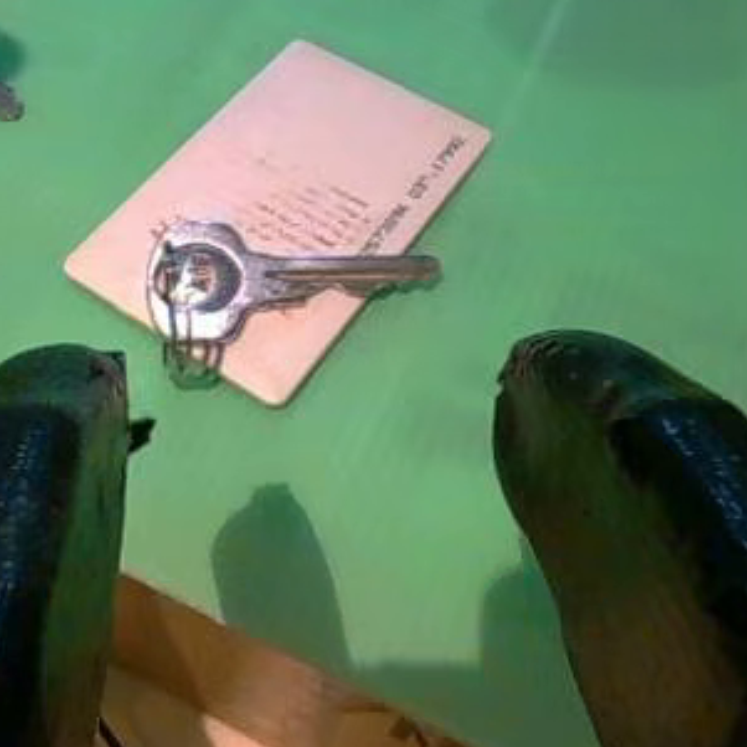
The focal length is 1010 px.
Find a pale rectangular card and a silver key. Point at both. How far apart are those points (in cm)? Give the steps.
Pale rectangular card: pixel (326, 162), depth ≈ 19.5 cm
Silver key: pixel (209, 281), depth ≈ 17.6 cm
Difference in the image plane ≈ 3.1 cm
Depth difference = 19.5 - 17.6 = 1.9 cm
Distance = sqrt(difference in the image plane^2 + depth difference^2) = sqrt(3.1^2 + 1.9^2) = 3.6 cm
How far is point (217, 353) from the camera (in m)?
0.17
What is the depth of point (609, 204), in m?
0.19
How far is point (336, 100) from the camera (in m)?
0.20
